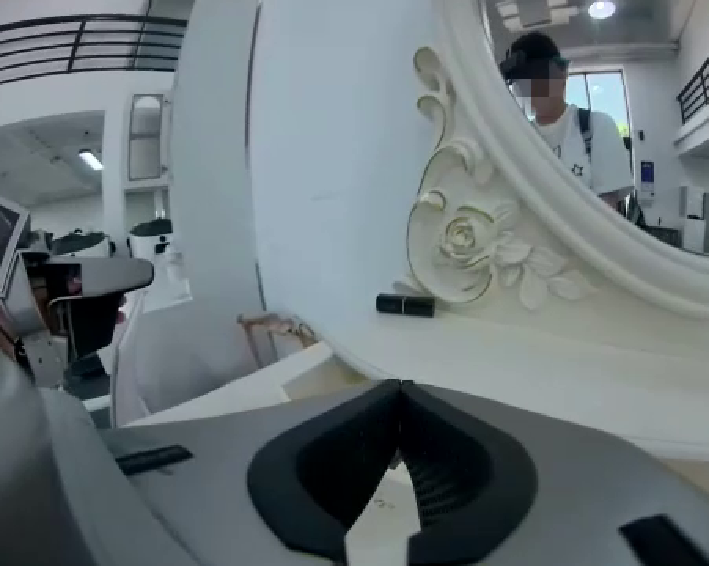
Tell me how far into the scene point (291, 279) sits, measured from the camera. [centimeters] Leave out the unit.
68.3
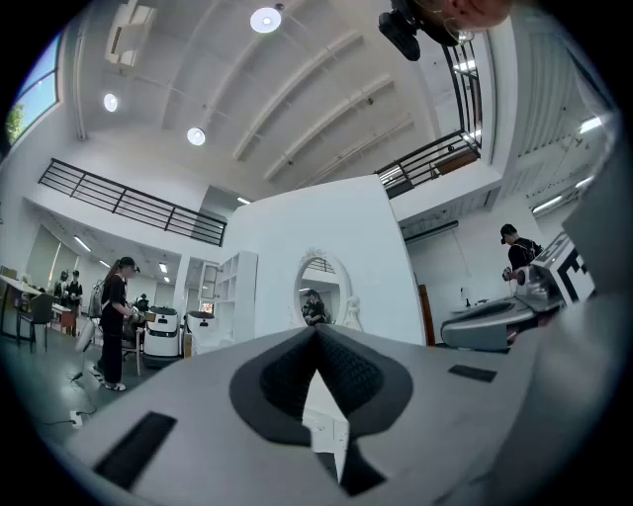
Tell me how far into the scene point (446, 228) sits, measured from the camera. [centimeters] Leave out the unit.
238.2
